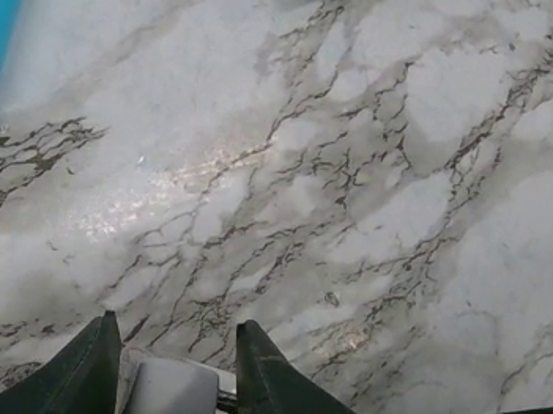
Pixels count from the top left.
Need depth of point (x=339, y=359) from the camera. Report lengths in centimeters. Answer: approximately 26.4 cm
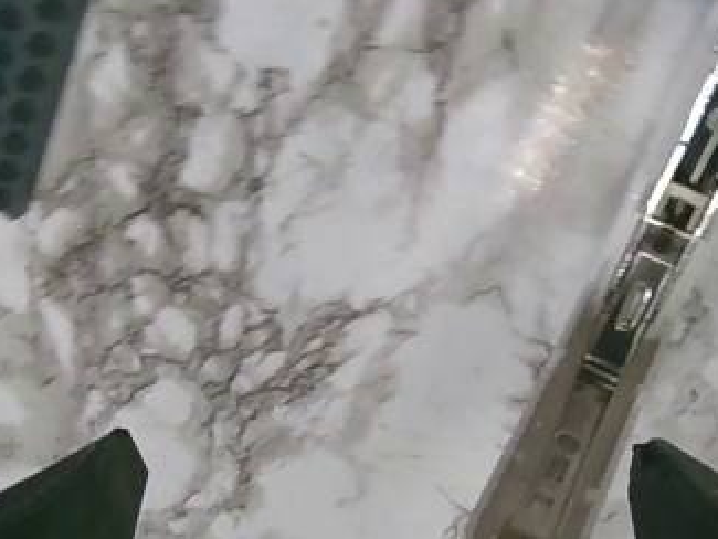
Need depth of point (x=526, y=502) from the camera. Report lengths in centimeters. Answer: approximately 20.7 cm
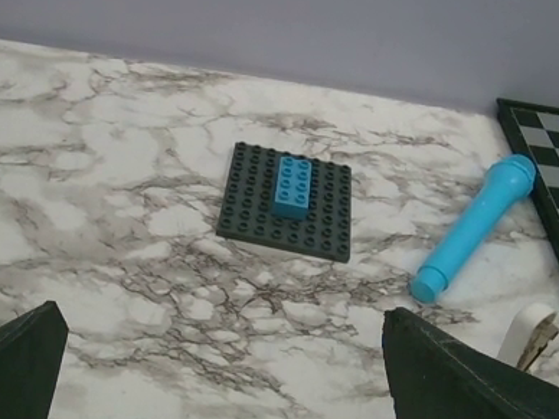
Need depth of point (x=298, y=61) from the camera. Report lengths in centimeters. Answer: approximately 71.1 cm
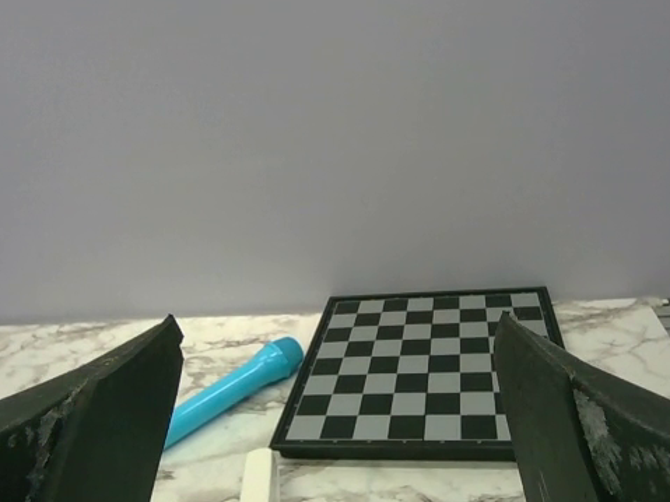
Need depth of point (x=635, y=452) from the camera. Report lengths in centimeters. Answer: approximately 7.3 cm
